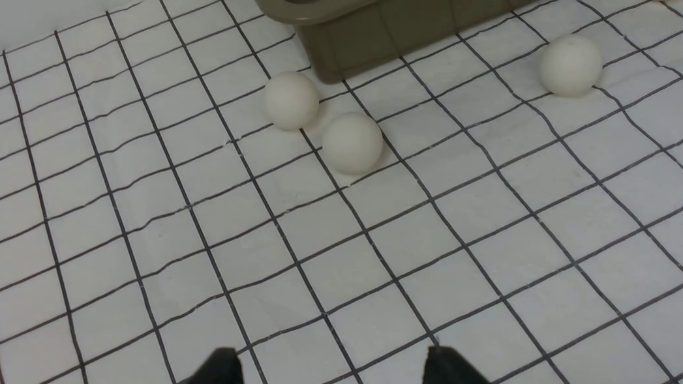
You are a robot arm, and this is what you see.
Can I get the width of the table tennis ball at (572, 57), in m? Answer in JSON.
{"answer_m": 0.040}
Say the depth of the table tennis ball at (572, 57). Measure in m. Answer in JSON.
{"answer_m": 0.397}
